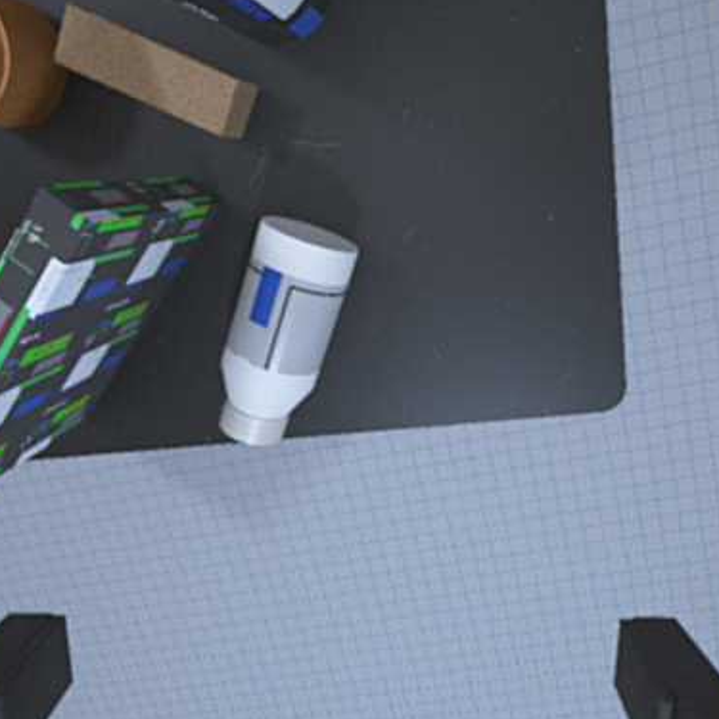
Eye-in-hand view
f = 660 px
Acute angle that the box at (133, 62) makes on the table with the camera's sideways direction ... 22 degrees
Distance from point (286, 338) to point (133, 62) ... 5 inches
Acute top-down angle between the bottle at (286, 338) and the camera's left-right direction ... 72 degrees
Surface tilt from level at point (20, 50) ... 89 degrees
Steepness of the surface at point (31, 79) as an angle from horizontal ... 88 degrees
